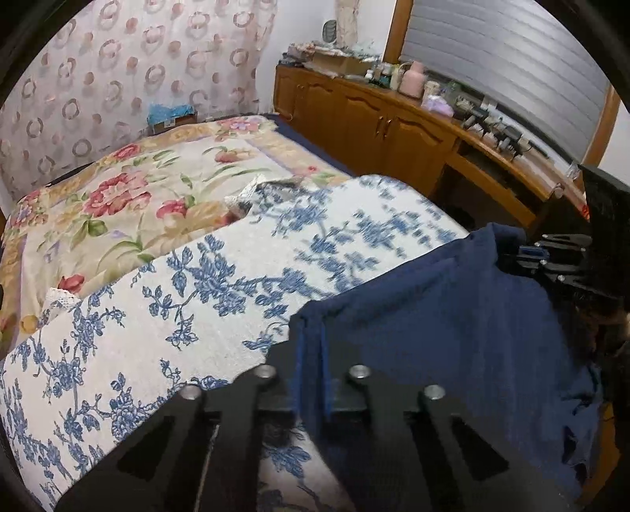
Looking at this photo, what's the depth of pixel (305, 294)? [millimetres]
~158 mm.
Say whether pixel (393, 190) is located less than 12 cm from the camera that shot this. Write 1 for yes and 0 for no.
0
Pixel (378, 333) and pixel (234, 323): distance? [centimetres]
~8.7 cm.
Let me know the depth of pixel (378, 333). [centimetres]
~13.6 cm.
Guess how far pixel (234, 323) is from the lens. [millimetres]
~137 mm.
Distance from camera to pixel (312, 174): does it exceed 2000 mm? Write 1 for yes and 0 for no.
0
